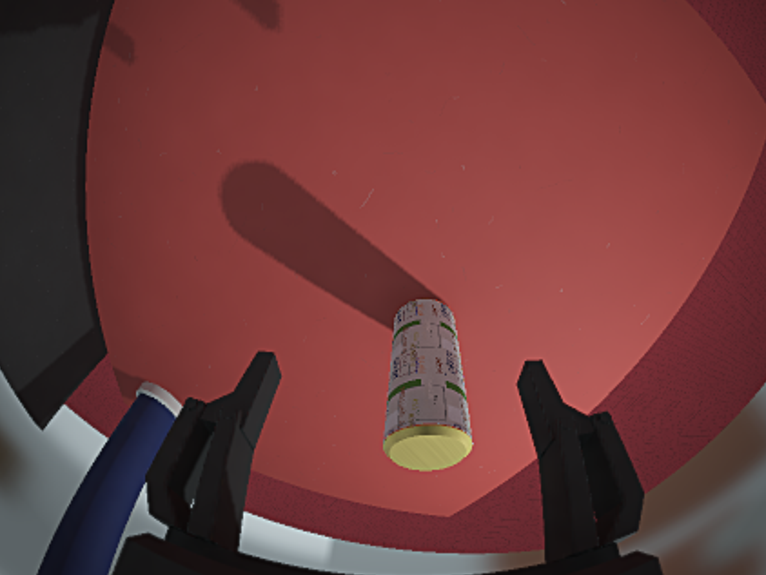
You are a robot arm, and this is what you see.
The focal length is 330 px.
(1) Estimate how much forward motion is left before the fingertips come level with the can. [inches] Reply in plain English.
Solution: 1.6 inches more.
(2) Estimate how much forward motion is left before the fingertips come level with point (558, 325). [inches] Reply in plain English.
Solution: 5.6 inches more.
(3) Estimate how much forward motion is left before the fingertips come level with point (155, 106). [inches] Reply in plain English.
Solution: 6.2 inches more.
